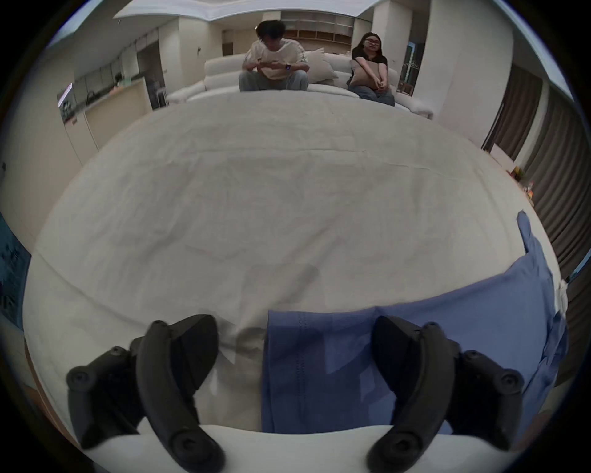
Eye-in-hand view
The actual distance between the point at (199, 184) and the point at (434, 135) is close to sixty-two centimetres.
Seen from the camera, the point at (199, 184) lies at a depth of sixteen centimetres.
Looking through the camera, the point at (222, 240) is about thirteen centimetres away.
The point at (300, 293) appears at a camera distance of eleven centimetres.
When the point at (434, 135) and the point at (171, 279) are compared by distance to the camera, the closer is the point at (171, 279).
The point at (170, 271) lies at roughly eleven centimetres from the camera.
